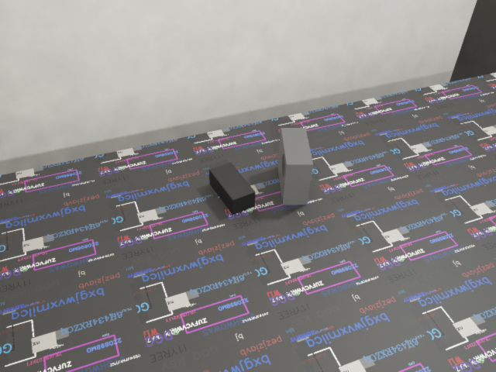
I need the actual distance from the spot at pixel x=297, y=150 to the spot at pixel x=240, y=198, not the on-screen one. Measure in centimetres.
12.8 cm
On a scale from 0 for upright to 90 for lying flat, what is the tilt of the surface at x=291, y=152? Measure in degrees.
90°
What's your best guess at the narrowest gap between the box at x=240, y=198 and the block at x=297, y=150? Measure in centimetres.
5.1 cm
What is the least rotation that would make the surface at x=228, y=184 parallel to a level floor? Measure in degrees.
1°
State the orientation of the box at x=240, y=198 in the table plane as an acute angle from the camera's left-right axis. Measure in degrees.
61°
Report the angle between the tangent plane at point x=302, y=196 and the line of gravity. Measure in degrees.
0°
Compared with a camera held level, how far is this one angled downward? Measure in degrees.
42°
